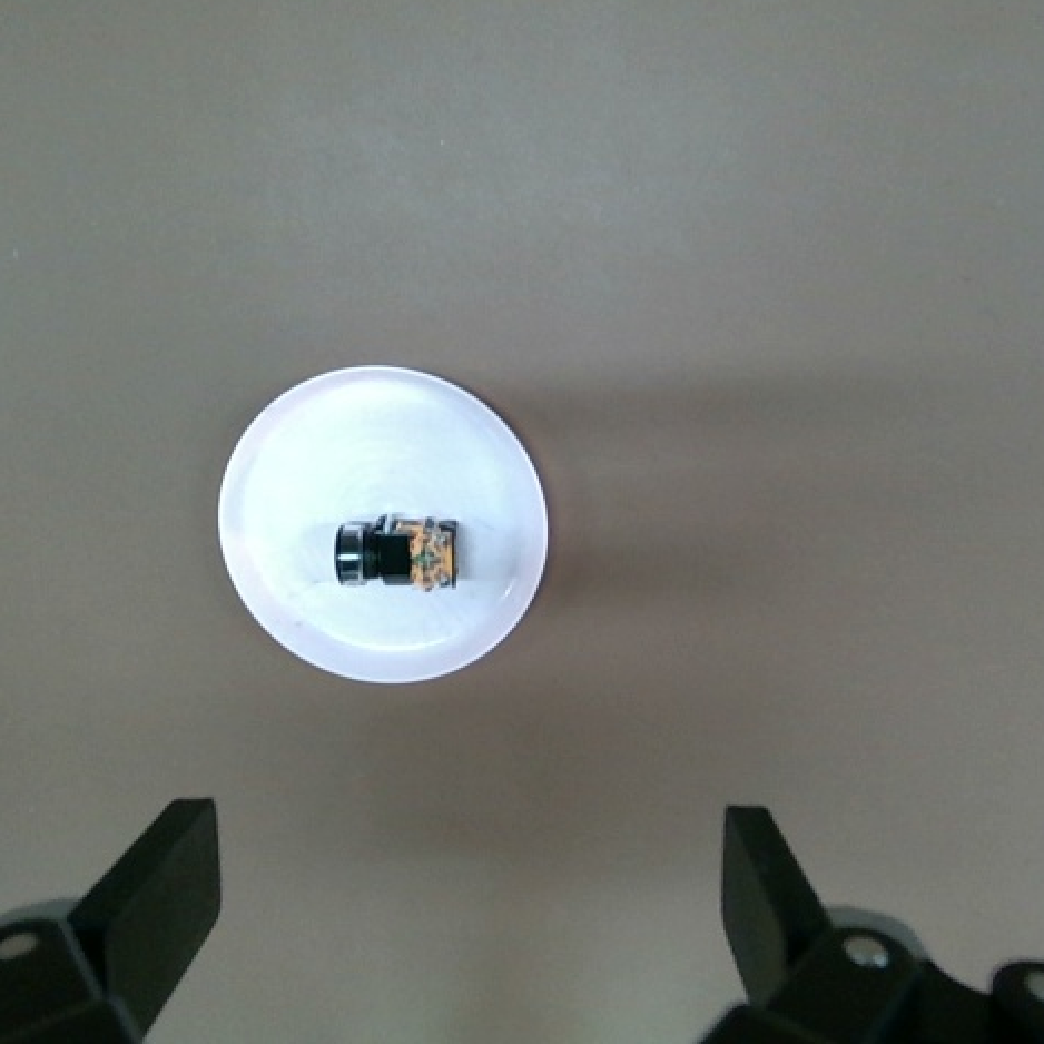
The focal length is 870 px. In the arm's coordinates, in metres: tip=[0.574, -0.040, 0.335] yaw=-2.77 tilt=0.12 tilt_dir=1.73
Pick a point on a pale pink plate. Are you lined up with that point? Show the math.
Pale pink plate: pixel (299, 588)
Going straight down, the gripper lands at: (525, 483)
Offset right in the image ~ -0.136 m
Offset up in the image ~ -0.064 m
Image right, in the arm's axes = (cos(yaw), sin(yaw)) = (cos(-2.77), sin(-2.77)) = (-0.932, -0.363)
Image up, in the arm's axes = (-sin(yaw), cos(yaw)) = (0.363, -0.932)
Move = offset right * image right + offset up * image up = -0.136 * (-0.932, -0.363) + (-0.064) * (0.363, -0.932) = (0.104, 0.109) m
New position = tip + move = (0.574, -0.040) + (0.104, 0.109) = (0.678, 0.069) m
Distance to move = sqrt(0.104**2 + 0.109**2) = 0.151 m
Lined up (within 0.02 m)? 0.151 >= 0.02, so no
